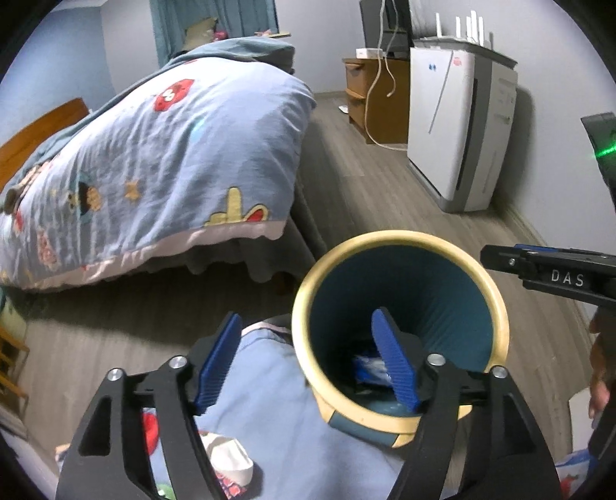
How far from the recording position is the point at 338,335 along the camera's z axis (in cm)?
37.7

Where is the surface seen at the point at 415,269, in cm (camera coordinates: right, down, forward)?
(16.4, 2.4, 33.7)

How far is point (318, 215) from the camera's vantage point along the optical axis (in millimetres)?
793

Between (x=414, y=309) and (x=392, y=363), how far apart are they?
1.156 ft

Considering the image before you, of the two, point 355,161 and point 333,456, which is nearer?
point 333,456

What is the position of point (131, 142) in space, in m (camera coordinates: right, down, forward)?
(-0.299, -0.188, 0.284)

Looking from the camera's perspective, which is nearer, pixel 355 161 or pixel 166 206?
pixel 166 206

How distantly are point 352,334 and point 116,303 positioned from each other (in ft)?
2.518

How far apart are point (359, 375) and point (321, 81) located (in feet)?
9.463

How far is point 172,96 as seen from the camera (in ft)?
0.869

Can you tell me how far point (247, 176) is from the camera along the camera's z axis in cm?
22.9

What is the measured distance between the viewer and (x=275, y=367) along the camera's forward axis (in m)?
0.238

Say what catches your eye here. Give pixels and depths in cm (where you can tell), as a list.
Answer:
- white air purifier (458, 127): 52.7 cm
- blue cloth (269, 415): 19.9 cm
- white crumpled tissue (227, 461)
- blue cartoon quilt (154, 146): 27.5 cm
- wooden cabinet (389, 115): 104.6 cm

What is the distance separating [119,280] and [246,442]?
812 mm

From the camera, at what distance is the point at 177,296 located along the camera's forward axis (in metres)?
0.609

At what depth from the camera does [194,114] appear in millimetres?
244

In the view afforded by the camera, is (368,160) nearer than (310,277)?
No

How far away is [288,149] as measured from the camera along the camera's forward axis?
0.242 m
